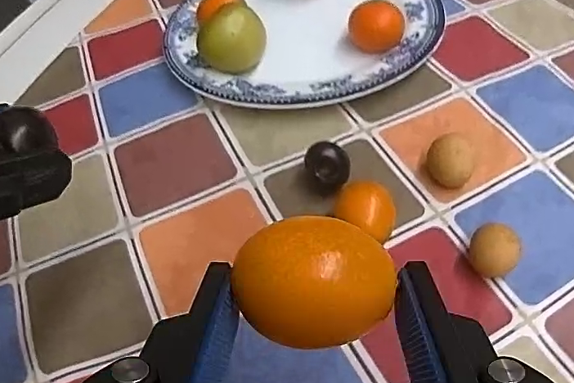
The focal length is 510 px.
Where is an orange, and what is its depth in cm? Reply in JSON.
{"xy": [314, 294], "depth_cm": 9.8}
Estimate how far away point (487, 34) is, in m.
0.364
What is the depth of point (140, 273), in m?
0.245
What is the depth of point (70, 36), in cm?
42.0
